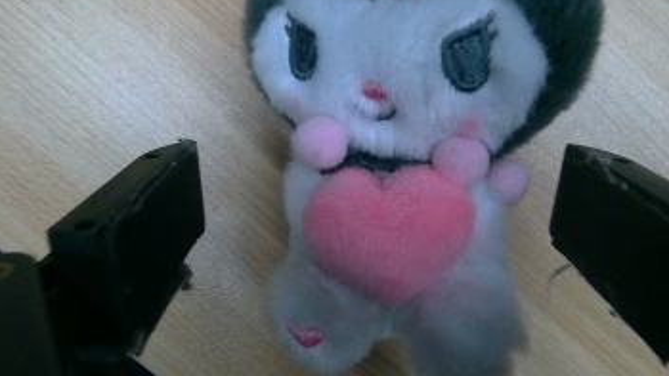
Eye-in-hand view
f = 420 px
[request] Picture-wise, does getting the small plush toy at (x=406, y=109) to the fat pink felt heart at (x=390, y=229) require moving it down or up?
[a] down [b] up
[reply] a
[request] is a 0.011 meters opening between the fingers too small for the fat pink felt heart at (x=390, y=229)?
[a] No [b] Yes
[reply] b
